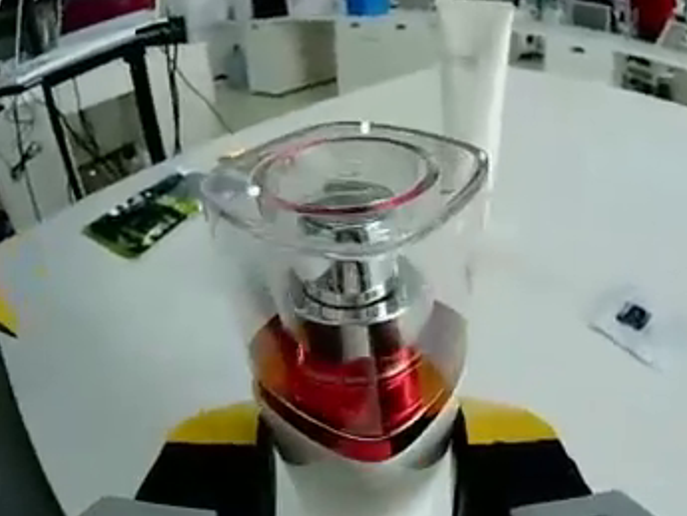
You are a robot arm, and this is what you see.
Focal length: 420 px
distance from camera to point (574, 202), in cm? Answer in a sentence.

The distance between the lens and point (574, 202) is 36.8 cm.

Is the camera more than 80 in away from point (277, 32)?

Yes.

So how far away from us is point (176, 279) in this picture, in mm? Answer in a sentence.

The distance from the camera to point (176, 279) is 310 mm.

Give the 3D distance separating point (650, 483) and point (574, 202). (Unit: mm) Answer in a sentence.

As the crow flies, point (650, 483) to point (574, 202) is 290 mm.

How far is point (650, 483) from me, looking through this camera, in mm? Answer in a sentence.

From where the picture was taken, point (650, 483) is about 146 mm away.

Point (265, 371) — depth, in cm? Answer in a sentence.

In camera coordinates, point (265, 371) has a depth of 8.5 cm.

